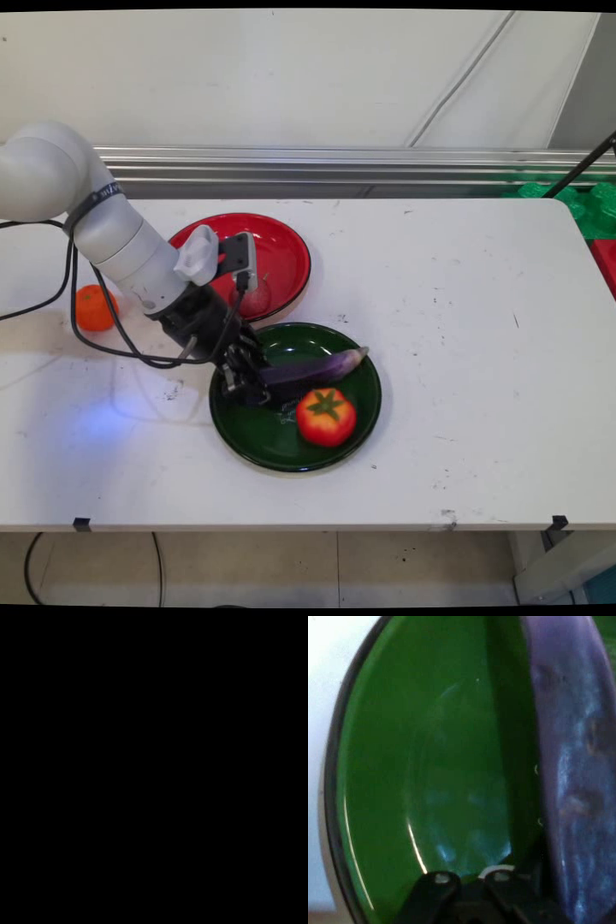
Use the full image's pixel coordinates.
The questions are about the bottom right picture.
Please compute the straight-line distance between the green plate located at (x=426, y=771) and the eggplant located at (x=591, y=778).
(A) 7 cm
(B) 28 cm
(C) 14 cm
(A) 7 cm
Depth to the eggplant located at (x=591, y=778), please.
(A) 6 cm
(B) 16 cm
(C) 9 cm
(B) 16 cm
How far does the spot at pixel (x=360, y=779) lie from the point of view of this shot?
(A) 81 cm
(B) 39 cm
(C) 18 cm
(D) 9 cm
(C) 18 cm
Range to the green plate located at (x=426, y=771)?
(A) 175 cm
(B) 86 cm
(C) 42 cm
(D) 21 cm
(D) 21 cm
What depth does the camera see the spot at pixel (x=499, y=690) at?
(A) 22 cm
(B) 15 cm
(A) 22 cm
